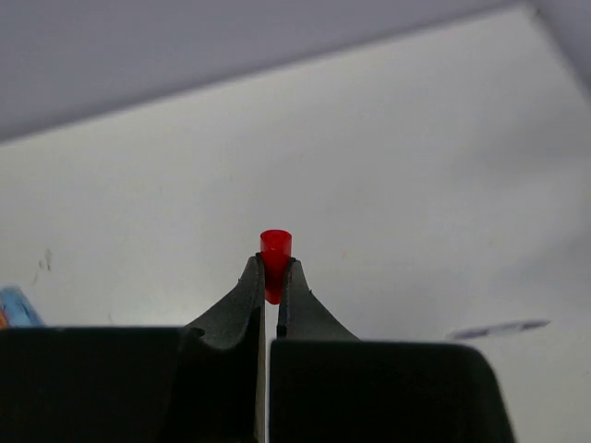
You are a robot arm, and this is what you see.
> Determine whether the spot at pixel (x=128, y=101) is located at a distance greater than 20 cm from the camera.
Yes.
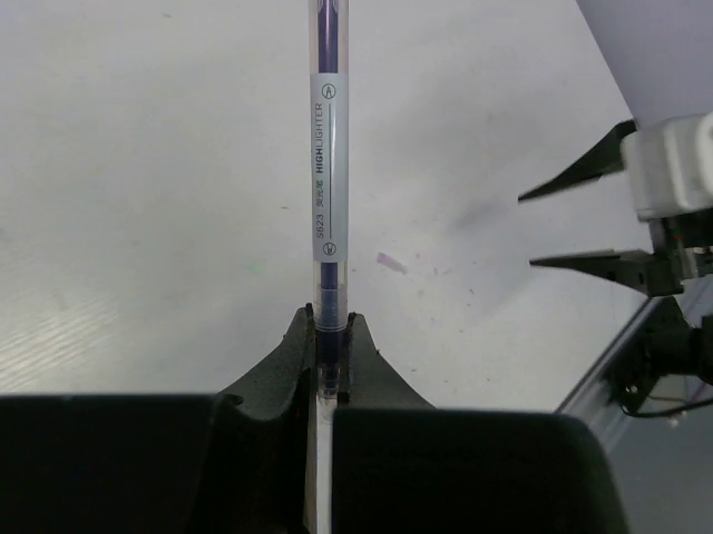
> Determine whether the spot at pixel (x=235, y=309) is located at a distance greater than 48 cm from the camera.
No.
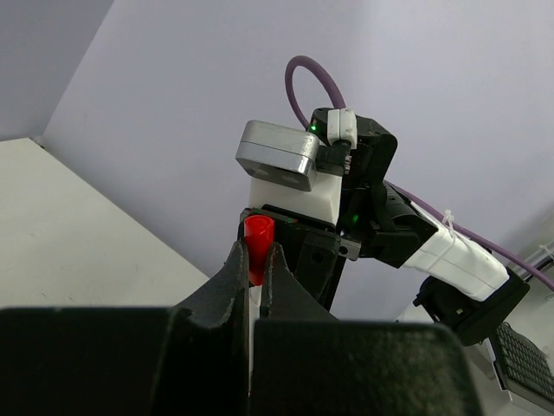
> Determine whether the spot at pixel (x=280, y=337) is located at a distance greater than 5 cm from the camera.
No.
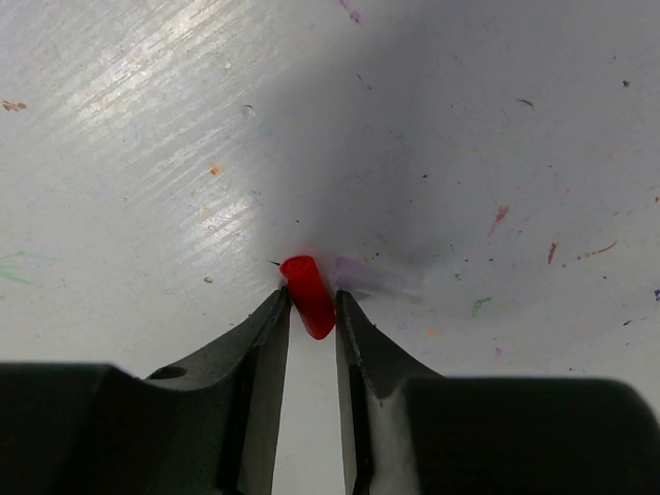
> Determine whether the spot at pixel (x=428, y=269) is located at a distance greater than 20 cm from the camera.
No.
